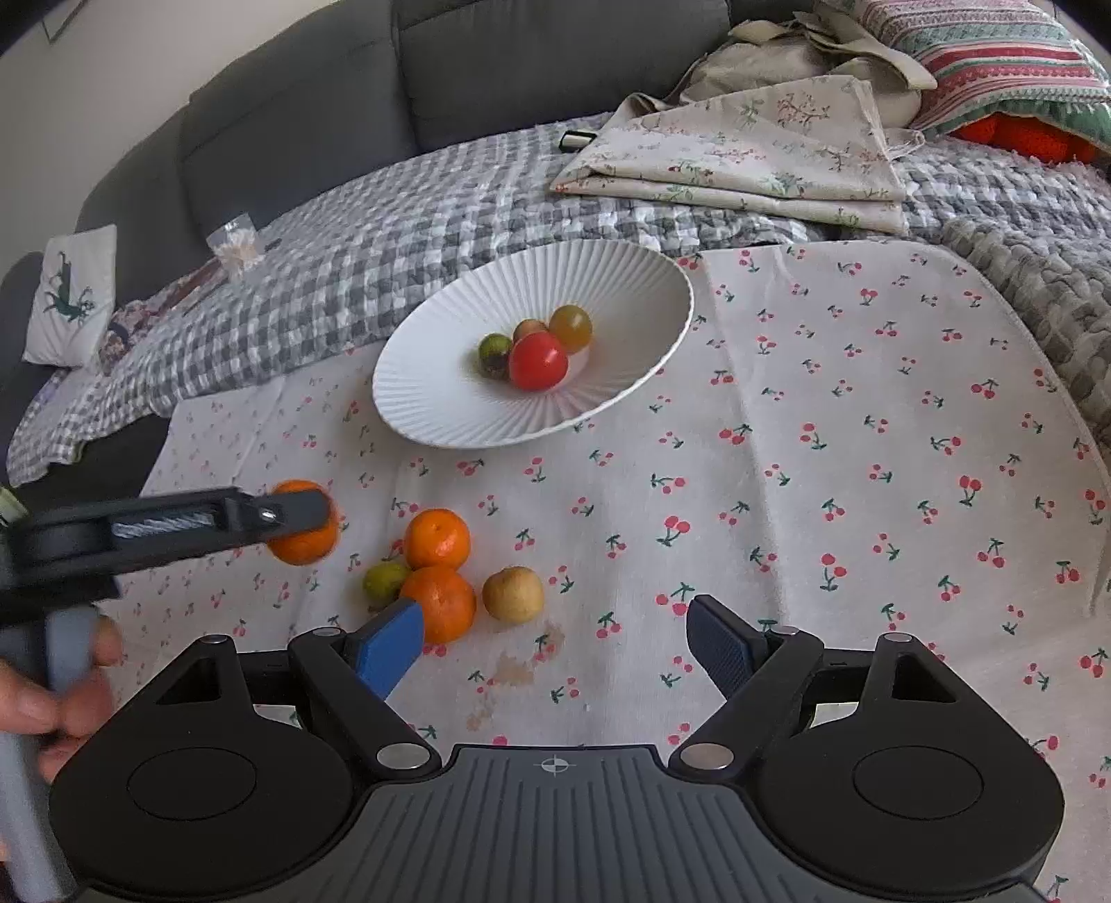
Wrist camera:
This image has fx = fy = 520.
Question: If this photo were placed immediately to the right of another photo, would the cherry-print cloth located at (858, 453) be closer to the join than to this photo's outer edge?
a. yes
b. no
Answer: b

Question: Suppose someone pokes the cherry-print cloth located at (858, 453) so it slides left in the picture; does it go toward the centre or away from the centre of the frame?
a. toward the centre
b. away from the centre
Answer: a

